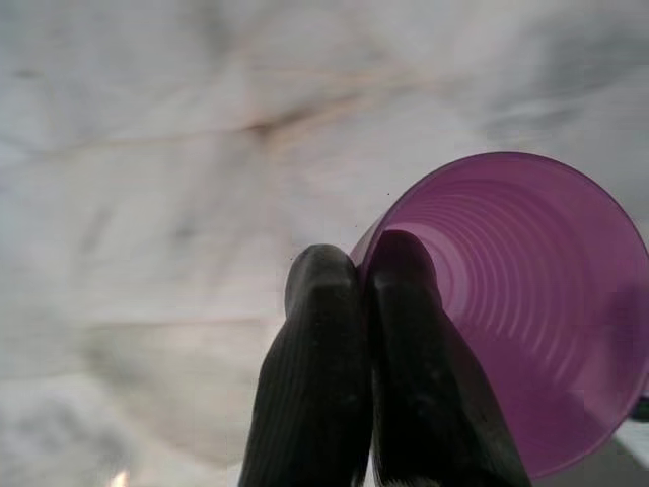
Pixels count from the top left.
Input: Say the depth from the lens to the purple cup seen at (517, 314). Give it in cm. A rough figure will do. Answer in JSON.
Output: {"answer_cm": 12}
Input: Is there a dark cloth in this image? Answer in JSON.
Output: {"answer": false}
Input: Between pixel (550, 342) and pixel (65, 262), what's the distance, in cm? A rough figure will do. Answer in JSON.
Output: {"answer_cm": 90}
